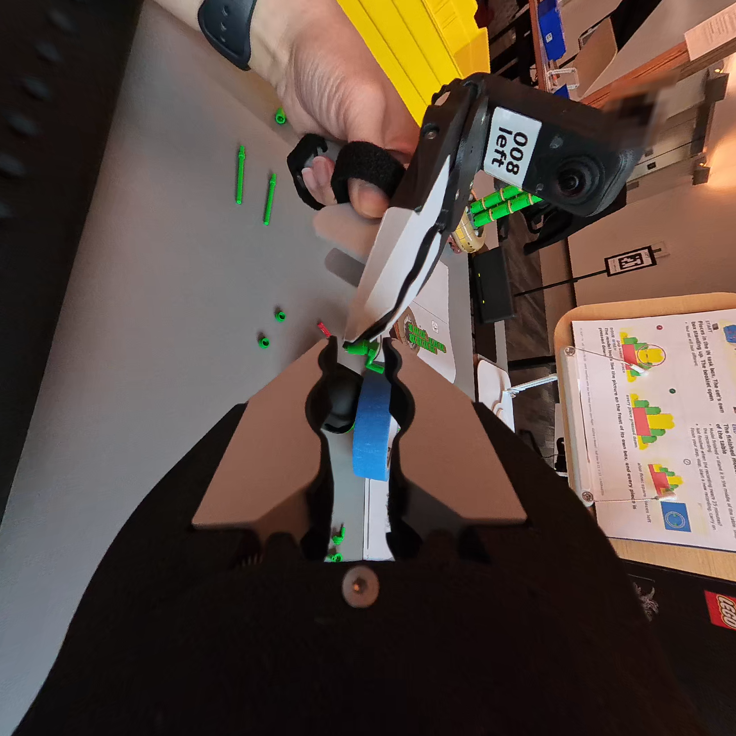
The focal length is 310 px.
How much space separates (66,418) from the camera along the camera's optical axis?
150mm

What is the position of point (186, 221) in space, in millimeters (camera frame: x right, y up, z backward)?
(-120, 96, -205)

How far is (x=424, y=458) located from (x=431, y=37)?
44.8 centimetres

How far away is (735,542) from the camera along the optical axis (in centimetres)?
35.1

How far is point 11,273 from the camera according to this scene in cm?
12.8

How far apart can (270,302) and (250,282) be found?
0.069 feet

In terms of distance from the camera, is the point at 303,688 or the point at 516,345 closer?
the point at 303,688

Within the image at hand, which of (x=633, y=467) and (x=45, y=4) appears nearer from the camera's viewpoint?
(x=45, y=4)

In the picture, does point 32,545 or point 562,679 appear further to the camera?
point 32,545

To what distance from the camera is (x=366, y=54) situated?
0.543 feet

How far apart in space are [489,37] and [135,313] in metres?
4.628

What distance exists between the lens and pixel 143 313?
7.10 inches

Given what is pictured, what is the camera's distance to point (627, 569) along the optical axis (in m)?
0.325

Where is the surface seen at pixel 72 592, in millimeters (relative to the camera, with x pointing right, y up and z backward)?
(-136, -103, -144)

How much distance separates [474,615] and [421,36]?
1.570ft

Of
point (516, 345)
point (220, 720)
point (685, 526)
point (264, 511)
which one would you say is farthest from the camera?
point (516, 345)

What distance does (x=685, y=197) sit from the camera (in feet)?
13.957

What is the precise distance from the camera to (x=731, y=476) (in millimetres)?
366

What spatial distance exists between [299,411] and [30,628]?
164 mm

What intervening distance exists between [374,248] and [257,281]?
131mm

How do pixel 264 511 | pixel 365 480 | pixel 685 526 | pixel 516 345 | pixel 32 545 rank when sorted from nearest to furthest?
pixel 264 511
pixel 32 545
pixel 365 480
pixel 685 526
pixel 516 345

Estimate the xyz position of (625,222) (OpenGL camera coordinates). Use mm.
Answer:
(3693, 2112, -4558)

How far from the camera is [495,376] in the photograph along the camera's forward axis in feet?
1.950
